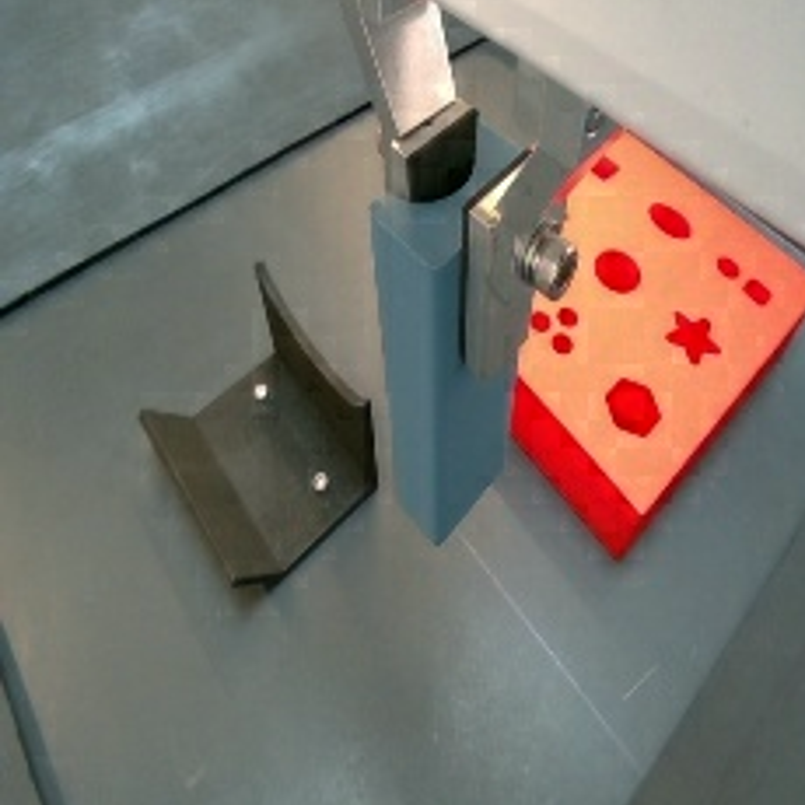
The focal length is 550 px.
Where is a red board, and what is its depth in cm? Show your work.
Pixel: (677, 306)
Edges: (528, 458), (722, 205)
Span in the image = √((722 − 528)² + (458 − 205)²) = 319 px
Actual span ≈ 23.4 cm
Distance from the camera = focal length × actual span / span in the image = 550 × 23.4 / 319 = 40.3 cm
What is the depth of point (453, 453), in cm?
18.0
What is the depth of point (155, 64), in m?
0.480
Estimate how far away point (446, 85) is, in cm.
13.1
